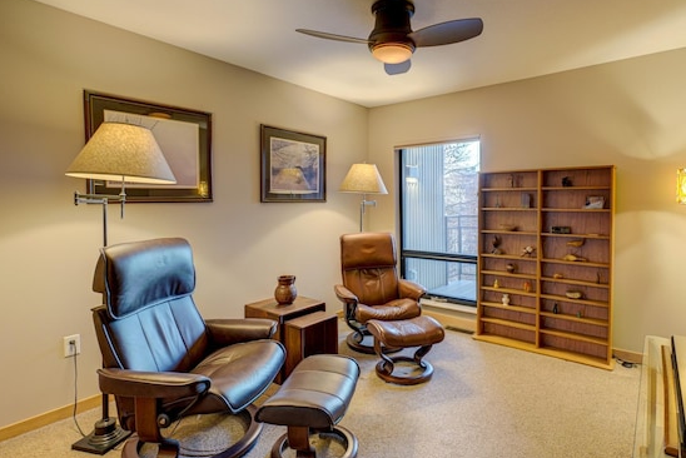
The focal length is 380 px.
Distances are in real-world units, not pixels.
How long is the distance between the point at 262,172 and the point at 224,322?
1506 mm

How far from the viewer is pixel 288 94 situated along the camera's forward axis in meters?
3.74

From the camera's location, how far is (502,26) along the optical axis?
8.16 ft

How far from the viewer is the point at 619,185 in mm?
3056

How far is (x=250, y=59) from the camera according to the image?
317 cm

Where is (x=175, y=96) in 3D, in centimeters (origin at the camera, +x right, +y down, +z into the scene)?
(-125, -100, 294)

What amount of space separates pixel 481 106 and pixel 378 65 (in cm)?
126

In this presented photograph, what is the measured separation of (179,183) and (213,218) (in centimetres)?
39

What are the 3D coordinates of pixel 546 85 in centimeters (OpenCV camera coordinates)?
(188, -132, 338)

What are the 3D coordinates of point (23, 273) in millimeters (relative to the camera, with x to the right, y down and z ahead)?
(-1872, 262, 2339)

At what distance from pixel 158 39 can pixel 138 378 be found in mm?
2341

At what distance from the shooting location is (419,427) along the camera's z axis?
7.37 feet

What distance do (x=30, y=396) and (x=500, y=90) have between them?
436 cm

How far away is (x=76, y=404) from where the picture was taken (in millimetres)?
2544

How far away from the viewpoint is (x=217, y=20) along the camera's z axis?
2525 millimetres

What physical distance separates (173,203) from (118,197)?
568 mm

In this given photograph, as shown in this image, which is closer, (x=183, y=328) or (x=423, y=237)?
(x=183, y=328)

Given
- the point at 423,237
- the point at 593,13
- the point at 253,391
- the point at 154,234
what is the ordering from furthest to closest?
the point at 423,237 → the point at 154,234 → the point at 593,13 → the point at 253,391

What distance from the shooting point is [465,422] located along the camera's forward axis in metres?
2.28

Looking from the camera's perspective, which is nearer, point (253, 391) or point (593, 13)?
point (253, 391)

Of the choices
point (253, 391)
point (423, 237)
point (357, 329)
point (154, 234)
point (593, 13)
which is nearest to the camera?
point (253, 391)

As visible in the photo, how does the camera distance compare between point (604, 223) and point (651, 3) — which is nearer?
point (651, 3)

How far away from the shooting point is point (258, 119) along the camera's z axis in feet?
11.5
